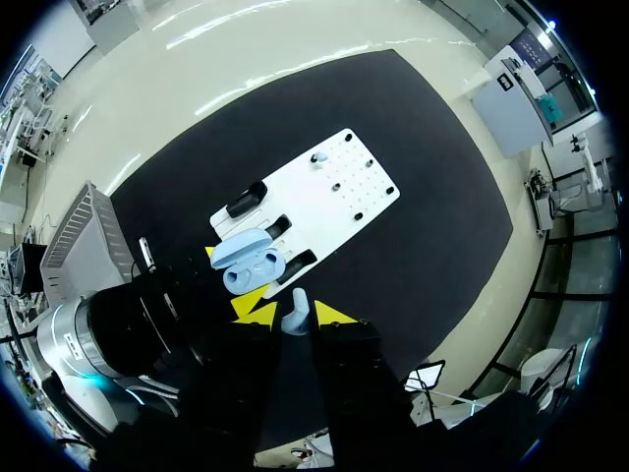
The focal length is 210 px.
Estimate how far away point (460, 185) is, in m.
0.378
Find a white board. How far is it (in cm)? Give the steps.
Location: (319, 211)
Edges: (278, 169), (335, 249)
Apparent size = √((335 - 278)² + (249 - 169)²) = 98 px
Physical size ≈ 15.8 cm
Depth = focal length × physical size / apparent size = 210 × 15.8 / 98 = 33.9 cm
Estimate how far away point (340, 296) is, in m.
0.323
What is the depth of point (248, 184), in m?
0.326
